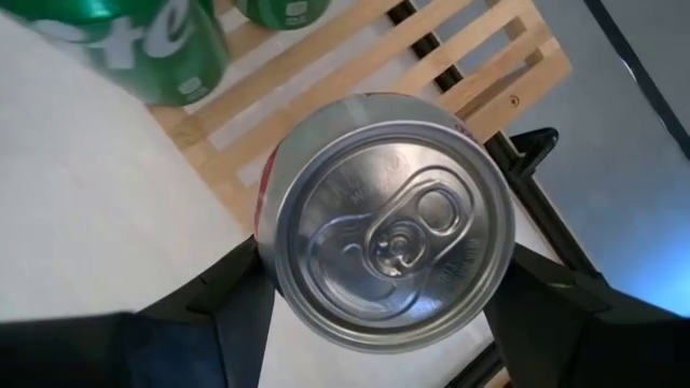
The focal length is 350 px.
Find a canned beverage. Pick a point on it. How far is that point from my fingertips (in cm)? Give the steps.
Where the fingertips would meet: pixel (377, 253), depth ≈ 10.9 cm
Canned beverage: pixel (384, 220), depth ≈ 7.9 cm
Ahead = object depth - fingertip depth = 7.9 - 10.9 = -3.0 cm
Right of the fingertips ≈ -0.1 cm
Down from the fingertips ≈ -1.3 cm
Distance = √(ahead² + right² + down²) = √((-3.0)² + (-0.1)² + (-1.3)²) = 3.3 cm
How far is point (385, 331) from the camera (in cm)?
8.4
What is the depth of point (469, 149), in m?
0.077
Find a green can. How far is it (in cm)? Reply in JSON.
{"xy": [149, 42], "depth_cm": 12.9}
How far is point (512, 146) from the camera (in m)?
0.422
